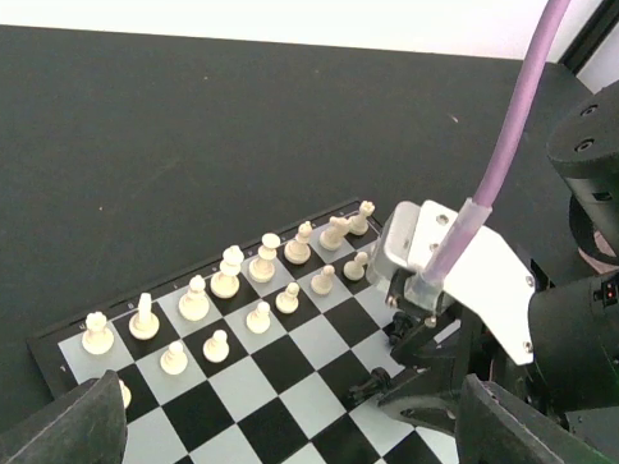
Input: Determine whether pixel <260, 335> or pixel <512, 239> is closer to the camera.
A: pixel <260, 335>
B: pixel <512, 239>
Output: A
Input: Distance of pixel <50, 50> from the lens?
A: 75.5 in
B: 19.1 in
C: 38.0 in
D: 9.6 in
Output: B
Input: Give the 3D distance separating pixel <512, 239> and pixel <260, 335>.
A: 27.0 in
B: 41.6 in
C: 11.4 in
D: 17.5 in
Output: C
